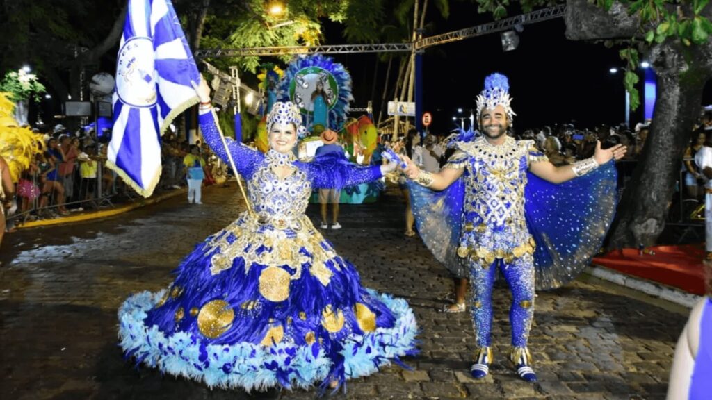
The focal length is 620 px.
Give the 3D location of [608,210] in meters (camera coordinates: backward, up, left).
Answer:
(-5.15, -0.08, -2.09)

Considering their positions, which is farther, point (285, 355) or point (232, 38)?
point (232, 38)

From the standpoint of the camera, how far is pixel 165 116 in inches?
186

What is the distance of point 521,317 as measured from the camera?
4594 millimetres

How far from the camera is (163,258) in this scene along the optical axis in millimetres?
9391

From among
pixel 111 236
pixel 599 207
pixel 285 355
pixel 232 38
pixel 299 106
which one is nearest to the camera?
pixel 285 355

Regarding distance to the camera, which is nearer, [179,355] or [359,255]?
[179,355]

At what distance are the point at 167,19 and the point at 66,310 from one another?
3479mm

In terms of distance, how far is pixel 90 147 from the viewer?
1631cm

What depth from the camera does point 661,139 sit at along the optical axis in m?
8.44

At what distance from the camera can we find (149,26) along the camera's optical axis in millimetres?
4668

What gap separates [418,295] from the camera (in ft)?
23.6

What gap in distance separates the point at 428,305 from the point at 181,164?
62.5ft

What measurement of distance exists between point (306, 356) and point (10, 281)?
543 cm

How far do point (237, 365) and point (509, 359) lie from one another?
222cm

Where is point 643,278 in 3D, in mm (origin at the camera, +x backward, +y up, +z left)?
(-7496, -955, -3479)

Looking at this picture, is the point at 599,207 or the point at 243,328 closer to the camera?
the point at 243,328

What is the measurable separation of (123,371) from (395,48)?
22215 millimetres

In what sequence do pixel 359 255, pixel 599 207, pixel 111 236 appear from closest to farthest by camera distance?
pixel 599 207, pixel 359 255, pixel 111 236

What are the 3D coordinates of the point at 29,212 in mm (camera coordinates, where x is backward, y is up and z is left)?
(-12938, -254, 6818)

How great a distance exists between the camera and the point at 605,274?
8.02m

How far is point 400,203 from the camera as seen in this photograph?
18312 mm

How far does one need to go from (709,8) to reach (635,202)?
2.76 meters
